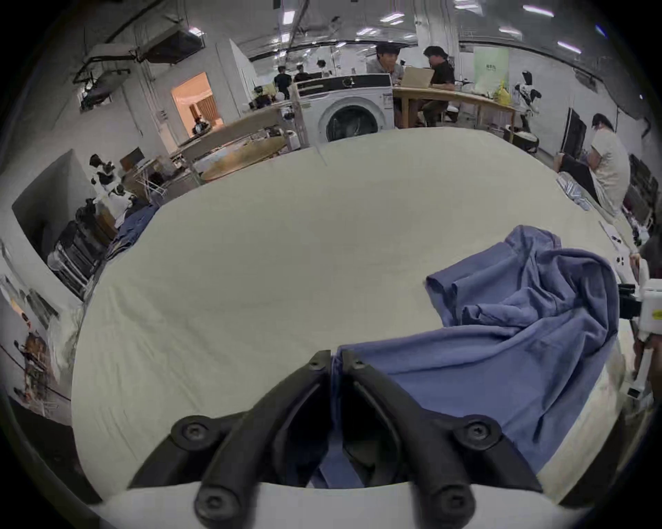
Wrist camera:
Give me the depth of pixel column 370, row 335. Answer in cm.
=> 21.0
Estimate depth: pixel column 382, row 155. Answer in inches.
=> 20.4
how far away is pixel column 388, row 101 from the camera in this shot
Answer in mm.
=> 914
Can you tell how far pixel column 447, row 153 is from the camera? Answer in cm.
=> 49.6
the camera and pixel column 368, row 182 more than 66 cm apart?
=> No
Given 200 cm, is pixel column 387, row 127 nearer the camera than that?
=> Yes
